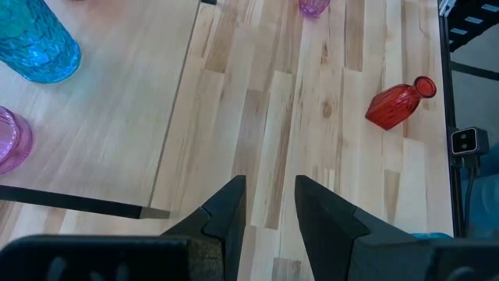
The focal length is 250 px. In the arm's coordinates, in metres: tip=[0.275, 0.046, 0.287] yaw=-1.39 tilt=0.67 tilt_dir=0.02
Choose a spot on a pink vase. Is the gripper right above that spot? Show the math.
Pink vase: at (16, 136)
Going straight down, the gripper lands at: (234, 214)
Offset right in the picture: about -0.208 m
Offset up in the picture: about 0.060 m
Picture right, in the arm's axes = (cos(yaw), sin(yaw)) = (cos(-1.39), sin(-1.39)) = (0.180, -0.984)
Picture up, in the arm's axes = (-sin(yaw), cos(yaw)) = (0.984, 0.180)
Move = offset right * picture right + offset up * picture up = -0.208 * (0.180, -0.984) + 0.060 * (0.984, 0.180) = (0.022, 0.215) m
New position = tip + move = (0.275, 0.046) + (0.022, 0.215) = (0.297, 0.261) m
Distance to move = sqrt(0.022^2 + 0.215^2) = 0.216 m
Lined up (within 0.02 m)? 0.216 >= 0.02, so no
